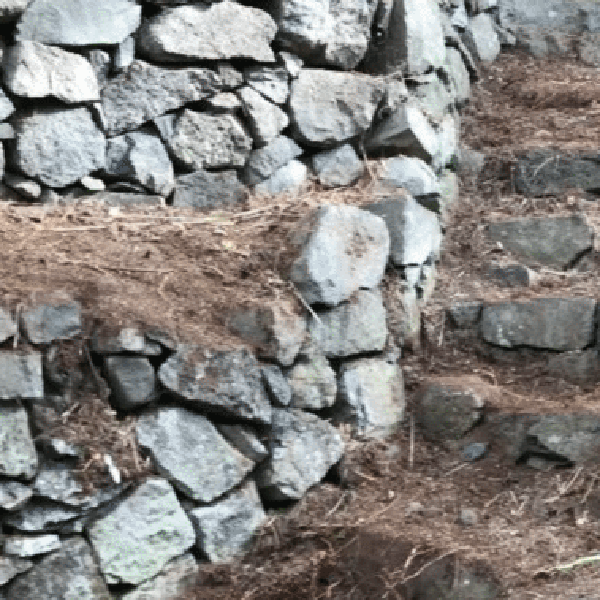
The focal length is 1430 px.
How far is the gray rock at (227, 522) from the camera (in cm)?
388.7
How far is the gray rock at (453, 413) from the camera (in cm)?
427.7
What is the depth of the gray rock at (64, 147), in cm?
427.3
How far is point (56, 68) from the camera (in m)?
4.203
